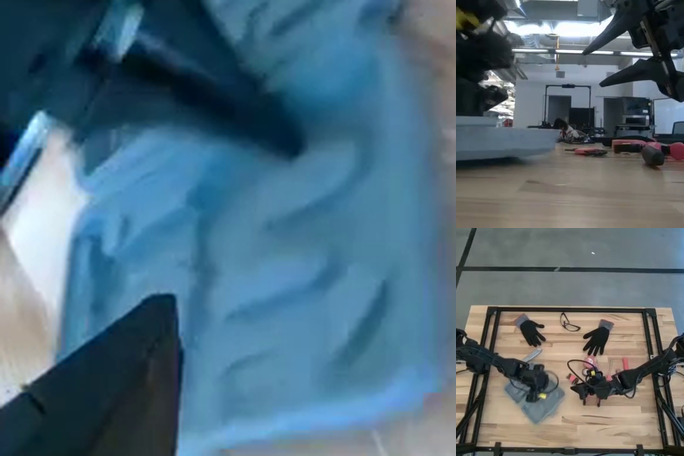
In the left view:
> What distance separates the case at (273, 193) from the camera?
Roughly 29.1 centimetres
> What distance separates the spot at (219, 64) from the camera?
Roughly 26.1 centimetres
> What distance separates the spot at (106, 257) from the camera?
Roughly 37.0 centimetres
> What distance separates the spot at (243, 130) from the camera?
Roughly 27.2 centimetres
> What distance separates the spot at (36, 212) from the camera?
Roughly 47.6 centimetres
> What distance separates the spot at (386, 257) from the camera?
Roughly 24.1 centimetres
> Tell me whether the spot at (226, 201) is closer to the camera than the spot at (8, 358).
Yes
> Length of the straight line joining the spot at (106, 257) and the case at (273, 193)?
Roughly 11.3 centimetres
